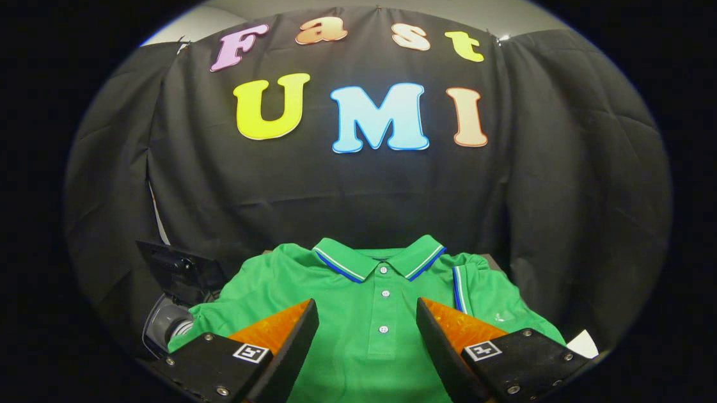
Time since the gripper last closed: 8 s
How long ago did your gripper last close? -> 8 seconds ago.
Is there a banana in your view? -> No, there isn't.
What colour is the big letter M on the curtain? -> The letter M is light blue.
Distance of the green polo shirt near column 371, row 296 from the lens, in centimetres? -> Approximately 21.0 cm
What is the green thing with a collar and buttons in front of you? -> It is a polo shirt.
